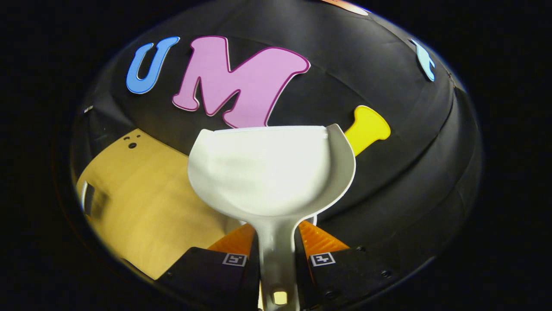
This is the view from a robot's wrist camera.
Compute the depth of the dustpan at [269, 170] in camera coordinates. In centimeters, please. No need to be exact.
17 centimeters
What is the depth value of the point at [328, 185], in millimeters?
153 millimeters
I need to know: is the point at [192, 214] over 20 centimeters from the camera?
Yes
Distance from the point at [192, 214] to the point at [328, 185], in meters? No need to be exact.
0.37 meters
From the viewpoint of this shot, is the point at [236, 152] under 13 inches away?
Yes
